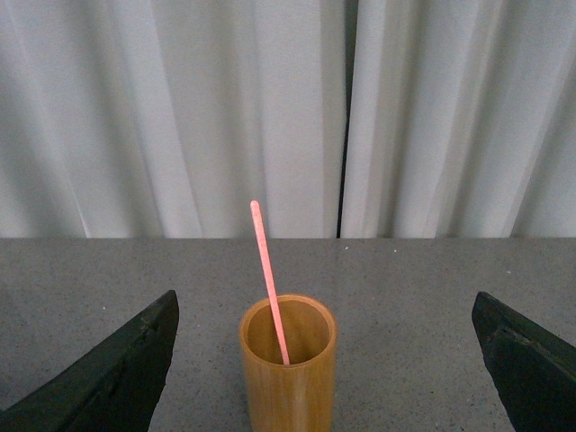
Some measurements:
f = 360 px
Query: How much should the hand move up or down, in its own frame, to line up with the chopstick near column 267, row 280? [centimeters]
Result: down 13.3 centimeters
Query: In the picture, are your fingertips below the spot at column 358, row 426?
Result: no
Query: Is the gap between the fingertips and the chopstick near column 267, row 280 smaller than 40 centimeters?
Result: yes
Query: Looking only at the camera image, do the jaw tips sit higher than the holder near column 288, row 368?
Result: yes
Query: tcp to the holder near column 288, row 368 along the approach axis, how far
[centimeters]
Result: 9.3 centimeters
